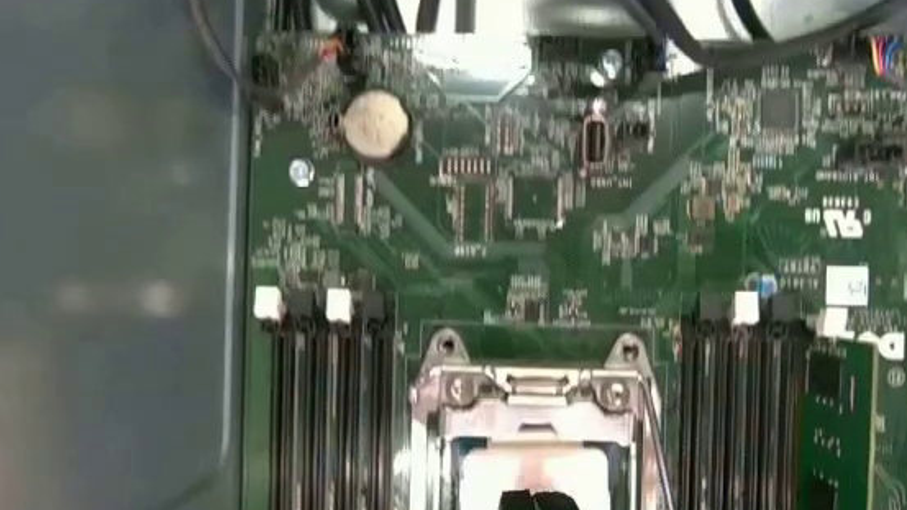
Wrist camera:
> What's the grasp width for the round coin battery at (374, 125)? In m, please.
0.020 meters or so.
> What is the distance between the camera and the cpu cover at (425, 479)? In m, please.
Looks like 0.197 meters.
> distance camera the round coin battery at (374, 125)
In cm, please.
It's about 19.4 centimeters away.
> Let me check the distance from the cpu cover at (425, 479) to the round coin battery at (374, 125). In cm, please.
About 10.8 centimeters.
